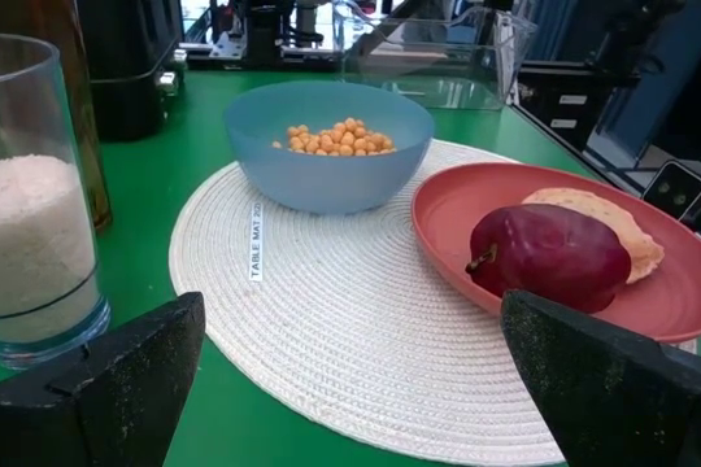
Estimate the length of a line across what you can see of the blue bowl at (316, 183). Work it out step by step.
Physical size ≈ 14.7 cm
Edges: (233, 147), (426, 147)
Size in pixels = 426 - 233 = 193 px
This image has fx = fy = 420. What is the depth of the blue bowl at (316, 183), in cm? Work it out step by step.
Distance = focal length * physical size / size in pixels = 420 * 14.7 / 193 = 32.0 cm
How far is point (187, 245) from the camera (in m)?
0.308
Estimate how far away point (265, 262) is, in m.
0.297
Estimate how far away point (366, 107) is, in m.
0.417
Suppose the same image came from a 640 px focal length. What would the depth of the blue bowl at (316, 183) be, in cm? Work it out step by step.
Distance = focal length * physical size / size in pixels = 640 * 14.7 / 193 = 48.7 cm
